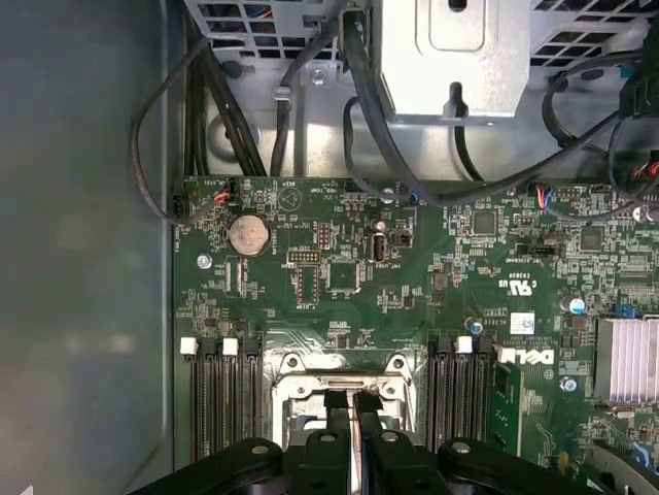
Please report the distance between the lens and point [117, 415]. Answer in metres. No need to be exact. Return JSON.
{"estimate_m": 0.16}
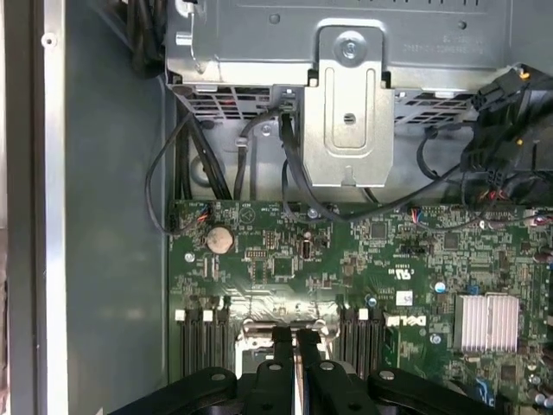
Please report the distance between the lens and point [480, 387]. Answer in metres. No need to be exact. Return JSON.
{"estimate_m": 0.27}
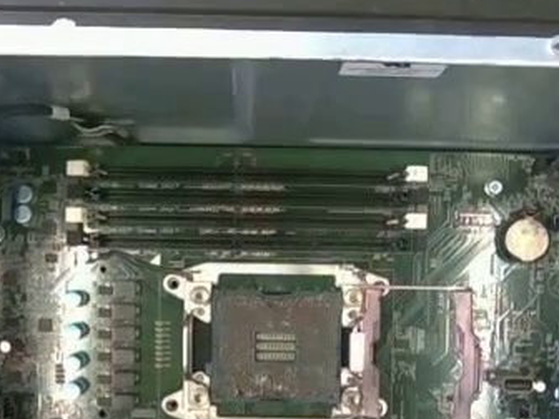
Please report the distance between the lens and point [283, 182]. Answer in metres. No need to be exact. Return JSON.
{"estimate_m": 0.31}
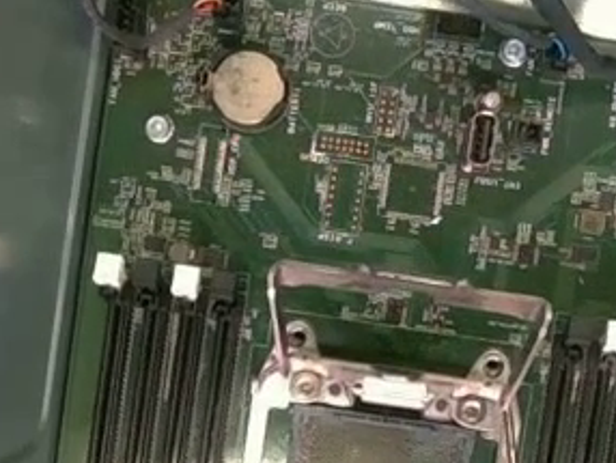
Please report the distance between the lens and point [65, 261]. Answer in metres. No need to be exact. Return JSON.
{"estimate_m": 0.24}
